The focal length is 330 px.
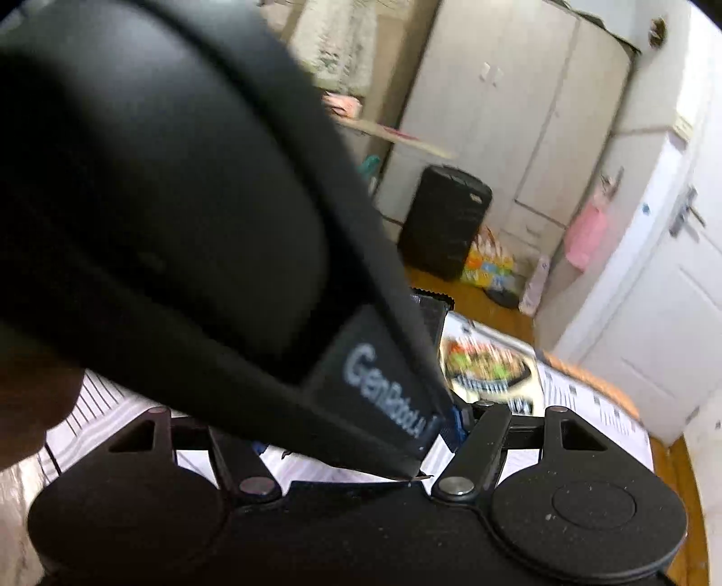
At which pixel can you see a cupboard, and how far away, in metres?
(519, 113), 1.338 metres

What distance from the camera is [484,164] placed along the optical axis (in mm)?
1542

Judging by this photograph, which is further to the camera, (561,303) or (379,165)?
(379,165)

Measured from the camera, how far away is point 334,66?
1.212m

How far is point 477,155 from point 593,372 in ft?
3.961

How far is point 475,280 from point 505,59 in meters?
1.229

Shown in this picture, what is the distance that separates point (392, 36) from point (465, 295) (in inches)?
57.50

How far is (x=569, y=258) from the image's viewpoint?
4.132 ft

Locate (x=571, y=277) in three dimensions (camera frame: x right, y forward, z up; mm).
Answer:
(1010, 1347, 168)

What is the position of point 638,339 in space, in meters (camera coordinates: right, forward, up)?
(1.207, 1.058, -0.112)

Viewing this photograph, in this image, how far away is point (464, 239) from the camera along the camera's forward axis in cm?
158.0

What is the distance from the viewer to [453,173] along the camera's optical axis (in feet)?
4.708

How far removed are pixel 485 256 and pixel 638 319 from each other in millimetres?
880

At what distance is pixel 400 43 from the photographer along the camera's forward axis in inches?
53.25

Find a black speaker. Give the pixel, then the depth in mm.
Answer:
(445,221), 1556 mm

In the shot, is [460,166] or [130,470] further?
[460,166]

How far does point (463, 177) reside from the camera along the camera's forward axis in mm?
1434

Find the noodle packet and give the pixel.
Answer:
(492,370)

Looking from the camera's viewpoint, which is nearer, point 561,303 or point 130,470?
point 130,470

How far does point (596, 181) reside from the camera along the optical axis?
1.307 metres
